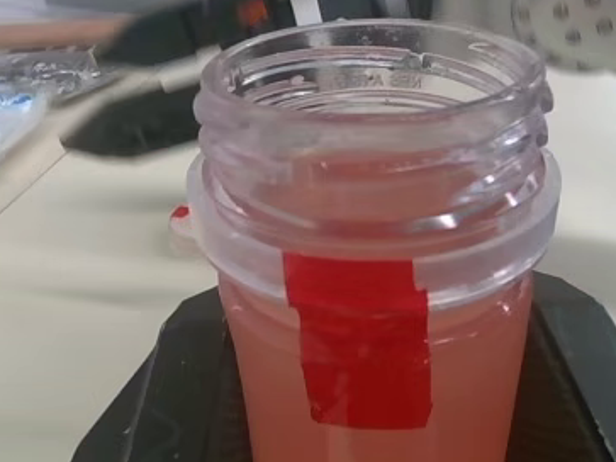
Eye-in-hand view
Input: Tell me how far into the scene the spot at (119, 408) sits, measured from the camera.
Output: 6.4 centimetres
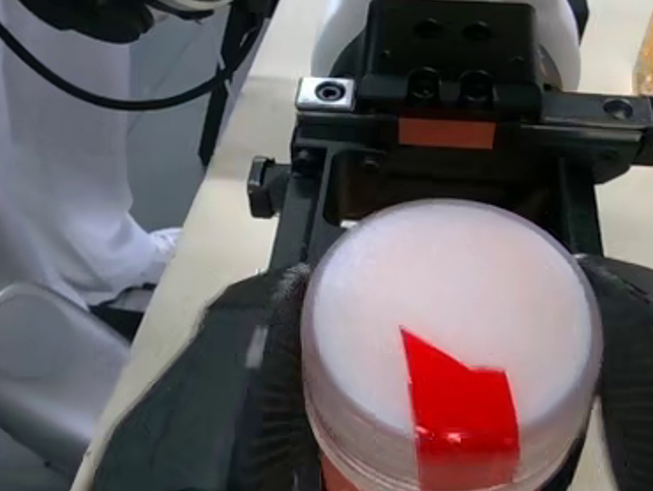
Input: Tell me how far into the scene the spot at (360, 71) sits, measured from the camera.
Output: 13.3 centimetres
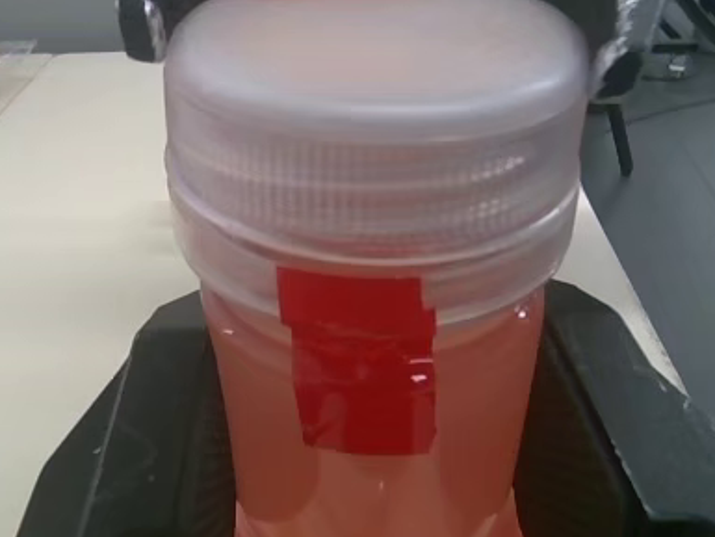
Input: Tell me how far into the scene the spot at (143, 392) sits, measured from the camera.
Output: 6.4 centimetres
